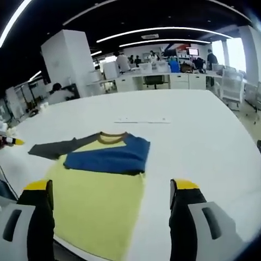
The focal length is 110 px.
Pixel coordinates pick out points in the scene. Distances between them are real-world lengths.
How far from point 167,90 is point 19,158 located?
1.243m

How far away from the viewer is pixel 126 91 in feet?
7.966

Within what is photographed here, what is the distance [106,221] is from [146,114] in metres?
0.533

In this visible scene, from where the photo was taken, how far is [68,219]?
0.652 feet

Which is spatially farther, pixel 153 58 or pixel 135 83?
pixel 153 58

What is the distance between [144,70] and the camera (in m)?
2.150

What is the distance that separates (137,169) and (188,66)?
7.961ft

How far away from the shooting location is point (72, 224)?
18.8 cm

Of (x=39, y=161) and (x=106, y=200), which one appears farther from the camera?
(x=39, y=161)

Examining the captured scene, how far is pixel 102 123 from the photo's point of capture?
0.618 m

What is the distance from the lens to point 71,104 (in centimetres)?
112.0

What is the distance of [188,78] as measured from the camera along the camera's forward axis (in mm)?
1904

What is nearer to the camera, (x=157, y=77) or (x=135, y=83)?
(x=135, y=83)

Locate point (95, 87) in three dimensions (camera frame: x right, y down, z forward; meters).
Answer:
(-1.003, -1.289, 3.127)

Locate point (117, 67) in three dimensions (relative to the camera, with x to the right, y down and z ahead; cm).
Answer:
(-25.7, -143.6, 234.7)

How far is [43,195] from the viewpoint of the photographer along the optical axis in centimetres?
6.3

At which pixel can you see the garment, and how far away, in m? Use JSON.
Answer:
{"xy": [100, 185], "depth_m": 0.295}

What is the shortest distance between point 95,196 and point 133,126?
359 millimetres
